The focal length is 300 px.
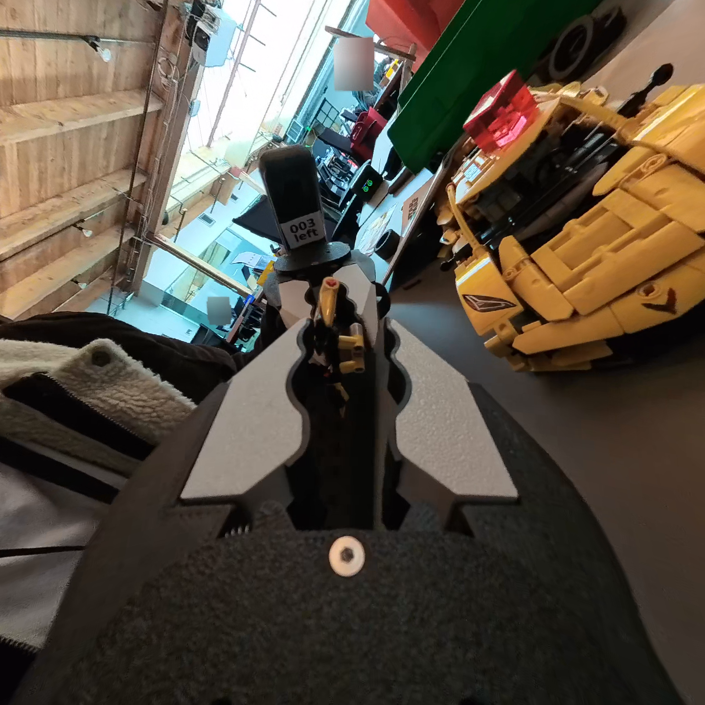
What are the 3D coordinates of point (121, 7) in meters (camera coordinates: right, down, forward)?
(-2.447, -3.661, 3.136)

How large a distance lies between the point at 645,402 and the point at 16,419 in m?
0.400

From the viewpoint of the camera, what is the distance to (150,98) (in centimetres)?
400.2

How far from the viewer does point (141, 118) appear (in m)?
4.151

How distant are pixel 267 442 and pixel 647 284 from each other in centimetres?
14.4

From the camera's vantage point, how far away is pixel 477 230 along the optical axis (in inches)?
8.76

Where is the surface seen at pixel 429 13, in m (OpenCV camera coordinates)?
(0.187, -0.819, 0.714)

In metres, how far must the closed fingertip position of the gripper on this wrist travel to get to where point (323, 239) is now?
0.178

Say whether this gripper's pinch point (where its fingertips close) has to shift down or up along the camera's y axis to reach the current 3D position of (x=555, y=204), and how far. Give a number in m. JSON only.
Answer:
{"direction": "up", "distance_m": 0.064}

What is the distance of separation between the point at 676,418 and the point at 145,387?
34.7 centimetres

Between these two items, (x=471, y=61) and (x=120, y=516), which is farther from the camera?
(x=471, y=61)

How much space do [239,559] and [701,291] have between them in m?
0.156

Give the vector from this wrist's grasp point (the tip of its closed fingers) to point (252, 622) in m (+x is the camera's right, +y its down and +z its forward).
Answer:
(-0.014, 0.054, -0.110)

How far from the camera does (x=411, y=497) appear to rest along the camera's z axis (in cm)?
7.2

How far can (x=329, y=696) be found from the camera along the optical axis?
3.7 cm

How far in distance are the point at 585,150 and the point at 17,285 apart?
19.246 feet

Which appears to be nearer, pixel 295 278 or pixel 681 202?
pixel 681 202

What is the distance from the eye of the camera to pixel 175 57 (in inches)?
146.52

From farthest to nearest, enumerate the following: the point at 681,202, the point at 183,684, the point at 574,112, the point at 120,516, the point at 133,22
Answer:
the point at 133,22 > the point at 574,112 > the point at 681,202 > the point at 120,516 > the point at 183,684

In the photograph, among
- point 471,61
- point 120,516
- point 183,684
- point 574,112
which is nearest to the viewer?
point 183,684

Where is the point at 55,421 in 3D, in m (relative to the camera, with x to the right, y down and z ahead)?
(-0.243, 0.056, 0.242)

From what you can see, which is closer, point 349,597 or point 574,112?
point 349,597

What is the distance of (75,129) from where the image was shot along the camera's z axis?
134.25 inches

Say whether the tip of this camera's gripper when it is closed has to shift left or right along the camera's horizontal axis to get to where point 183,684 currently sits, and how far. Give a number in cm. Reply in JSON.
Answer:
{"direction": "left", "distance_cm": 2.1}

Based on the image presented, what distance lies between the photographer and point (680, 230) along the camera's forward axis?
4.12 inches

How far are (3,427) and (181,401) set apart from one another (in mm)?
122

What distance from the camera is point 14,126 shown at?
2.699 metres
